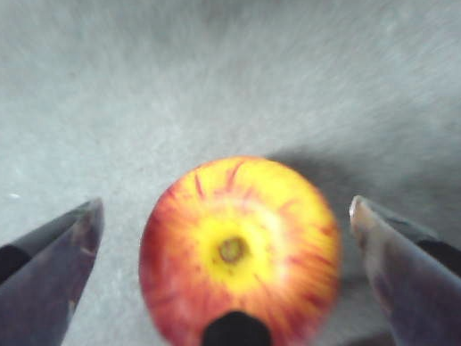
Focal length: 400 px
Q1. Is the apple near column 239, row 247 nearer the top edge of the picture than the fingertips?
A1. no

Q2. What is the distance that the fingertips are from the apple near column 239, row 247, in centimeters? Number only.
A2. 1.6

